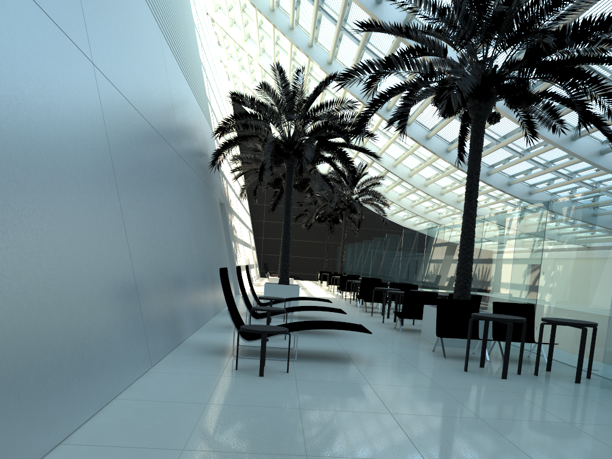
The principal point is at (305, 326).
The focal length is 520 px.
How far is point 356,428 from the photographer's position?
13.7ft

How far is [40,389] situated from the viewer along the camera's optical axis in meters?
3.28

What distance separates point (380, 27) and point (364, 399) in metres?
6.99

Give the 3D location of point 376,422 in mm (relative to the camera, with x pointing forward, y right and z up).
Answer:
(4375, 590, -809)

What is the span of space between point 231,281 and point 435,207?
60.0 feet

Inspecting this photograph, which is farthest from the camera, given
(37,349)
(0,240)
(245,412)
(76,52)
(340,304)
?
(340,304)

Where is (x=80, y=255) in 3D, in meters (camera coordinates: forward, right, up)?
(4.29, -1.85, 0.58)

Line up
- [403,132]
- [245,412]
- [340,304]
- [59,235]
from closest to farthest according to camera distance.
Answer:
[59,235] < [245,412] < [403,132] < [340,304]

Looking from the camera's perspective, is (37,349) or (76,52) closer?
(37,349)

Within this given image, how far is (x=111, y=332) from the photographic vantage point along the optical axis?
4732 mm

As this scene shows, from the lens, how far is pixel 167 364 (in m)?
6.12

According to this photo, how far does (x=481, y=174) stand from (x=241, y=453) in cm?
2021

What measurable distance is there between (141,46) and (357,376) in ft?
20.5

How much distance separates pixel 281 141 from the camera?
14.8 metres

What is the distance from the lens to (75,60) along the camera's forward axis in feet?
16.1

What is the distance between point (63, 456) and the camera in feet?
10.6

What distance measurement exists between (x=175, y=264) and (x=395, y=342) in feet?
13.3

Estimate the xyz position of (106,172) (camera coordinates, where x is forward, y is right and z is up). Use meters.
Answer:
(5.32, -2.04, 1.57)

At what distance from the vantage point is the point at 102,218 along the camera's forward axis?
16.4ft

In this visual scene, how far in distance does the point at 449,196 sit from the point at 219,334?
21.5 m

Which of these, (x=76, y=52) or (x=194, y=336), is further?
(x=194, y=336)

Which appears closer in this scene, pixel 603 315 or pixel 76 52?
pixel 76 52

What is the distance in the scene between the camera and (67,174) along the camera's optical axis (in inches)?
169
